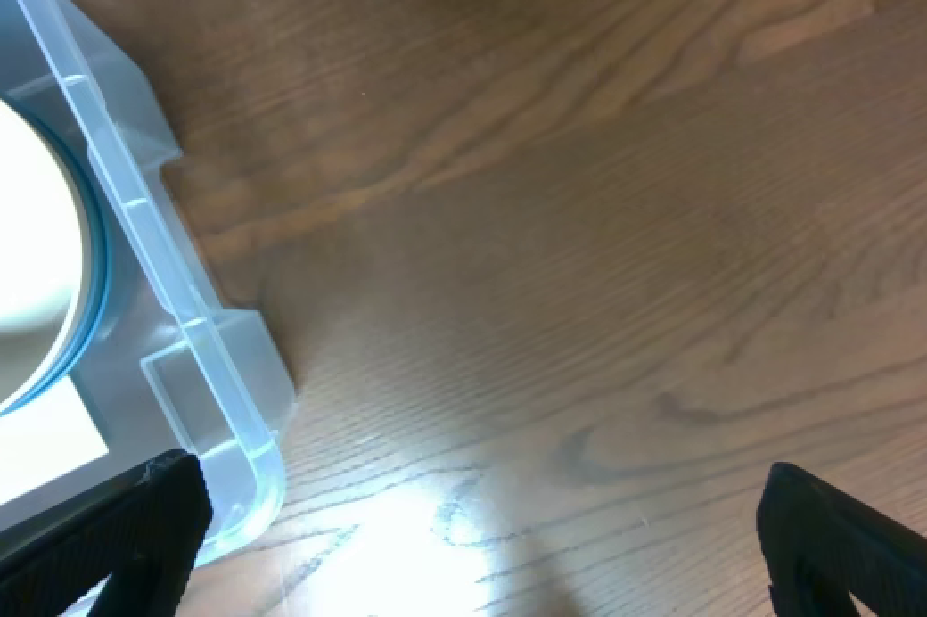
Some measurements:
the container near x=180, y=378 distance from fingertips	12.0 inches.
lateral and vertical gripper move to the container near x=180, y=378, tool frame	Left 7.0 inches, then down 4.6 inches.
